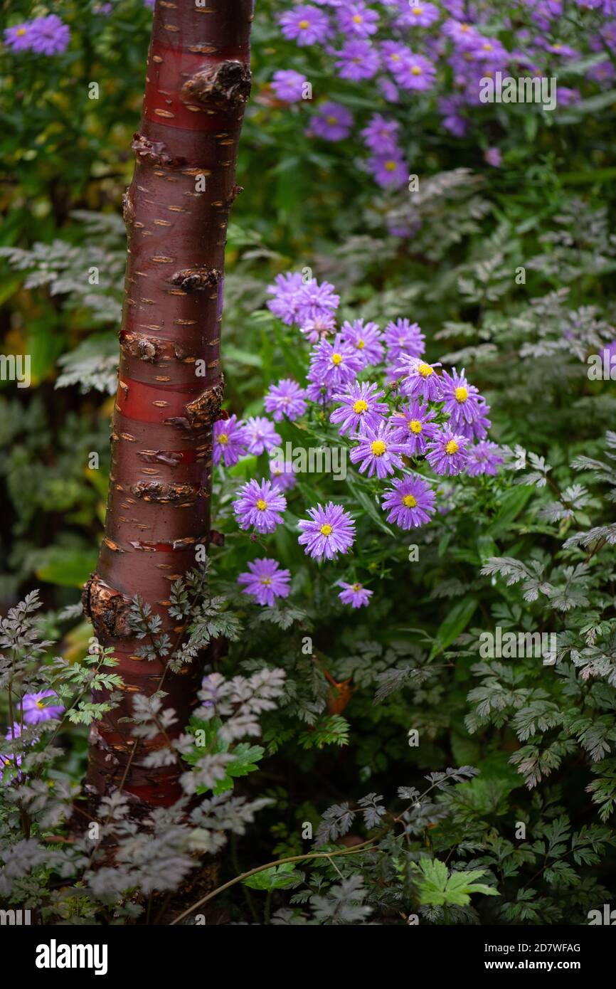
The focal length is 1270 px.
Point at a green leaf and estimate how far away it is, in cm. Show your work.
Pixel: (448, 884)
Edges: (417, 879), (499, 893)
Apparent span = √((499 − 417)² + (893 − 879)²) = 83 px
Actual span ≈ 5.3 cm
Distance from the camera = focal length × actual span / apparent span = 1270 × 5.3 / 83 = 81.1 cm
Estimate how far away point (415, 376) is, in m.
0.866
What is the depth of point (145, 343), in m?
0.850
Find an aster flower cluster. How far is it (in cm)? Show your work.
Pixel: (368, 418)
Edges: (267, 604), (410, 319)
Apparent span = √((410 − 267)² + (604 − 319)²) = 319 px
Actual span ≈ 22.6 cm
Distance from the camera = focal length × actual span / apparent span = 1270 × 22.6 / 319 = 90.0 cm
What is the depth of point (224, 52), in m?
0.812
